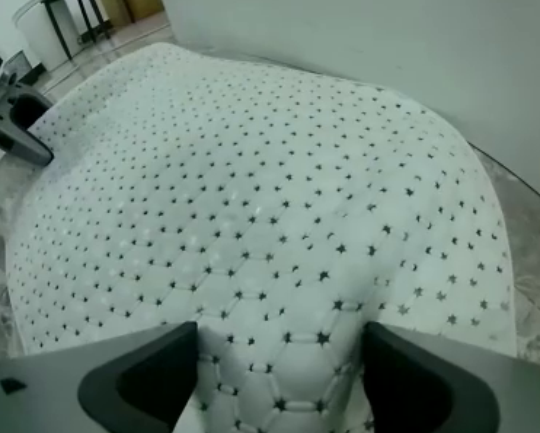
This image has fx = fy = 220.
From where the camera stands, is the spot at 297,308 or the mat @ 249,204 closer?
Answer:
the spot at 297,308
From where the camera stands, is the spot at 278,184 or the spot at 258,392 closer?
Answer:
the spot at 258,392
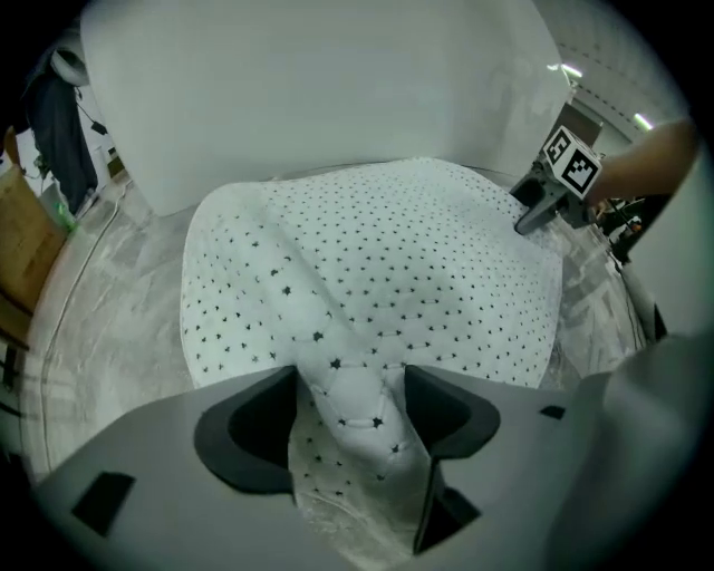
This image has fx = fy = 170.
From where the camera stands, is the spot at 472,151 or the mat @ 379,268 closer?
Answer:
the mat @ 379,268
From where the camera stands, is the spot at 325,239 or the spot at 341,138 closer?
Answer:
the spot at 325,239
